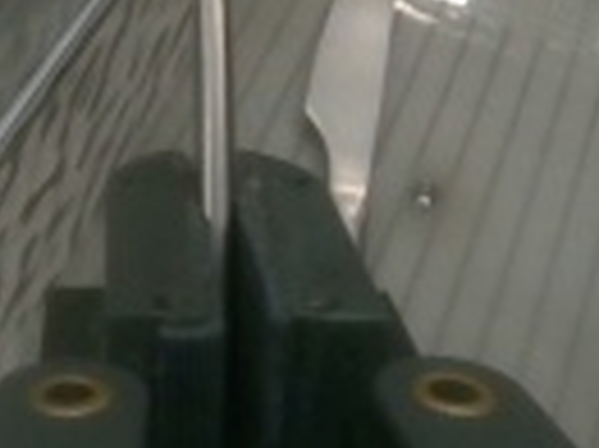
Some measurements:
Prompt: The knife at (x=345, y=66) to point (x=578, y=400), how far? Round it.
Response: 11 cm.

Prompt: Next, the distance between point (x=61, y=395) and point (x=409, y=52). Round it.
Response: 24 cm.

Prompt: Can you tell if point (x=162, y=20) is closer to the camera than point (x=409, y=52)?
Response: Yes.

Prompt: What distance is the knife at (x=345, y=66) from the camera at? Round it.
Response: 29 cm.

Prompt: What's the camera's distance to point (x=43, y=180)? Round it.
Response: 20 cm.

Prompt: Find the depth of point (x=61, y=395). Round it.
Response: 7 cm.

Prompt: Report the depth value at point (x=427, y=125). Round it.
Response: 29 cm.

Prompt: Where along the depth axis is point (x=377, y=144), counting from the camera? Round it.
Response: 28 cm.

